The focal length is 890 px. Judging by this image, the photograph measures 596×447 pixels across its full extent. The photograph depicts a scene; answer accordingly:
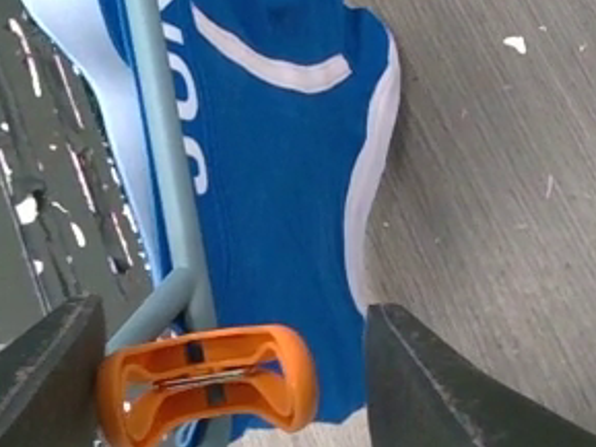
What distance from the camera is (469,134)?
395 millimetres

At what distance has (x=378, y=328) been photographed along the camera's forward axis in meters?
0.13

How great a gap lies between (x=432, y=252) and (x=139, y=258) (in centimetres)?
14.1

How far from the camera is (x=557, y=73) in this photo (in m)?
0.39

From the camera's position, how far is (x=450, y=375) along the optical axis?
4.25 inches

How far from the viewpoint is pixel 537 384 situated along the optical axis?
371 mm

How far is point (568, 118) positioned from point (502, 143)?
0.03 meters

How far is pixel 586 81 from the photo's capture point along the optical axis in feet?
1.26

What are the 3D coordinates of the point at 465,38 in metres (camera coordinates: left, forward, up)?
(-0.074, 0.402, 0.083)

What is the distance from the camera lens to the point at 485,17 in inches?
15.78

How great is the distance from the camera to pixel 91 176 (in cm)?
44.8

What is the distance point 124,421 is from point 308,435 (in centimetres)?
25.8

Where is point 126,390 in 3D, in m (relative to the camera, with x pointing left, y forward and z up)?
(0.030, 0.153, -0.029)

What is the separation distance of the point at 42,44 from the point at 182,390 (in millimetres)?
354

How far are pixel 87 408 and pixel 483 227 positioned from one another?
0.917ft

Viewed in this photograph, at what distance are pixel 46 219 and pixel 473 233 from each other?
21.3cm

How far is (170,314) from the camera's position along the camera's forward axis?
0.16m

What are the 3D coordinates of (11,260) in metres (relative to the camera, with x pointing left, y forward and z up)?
(0.147, 0.450, -0.019)
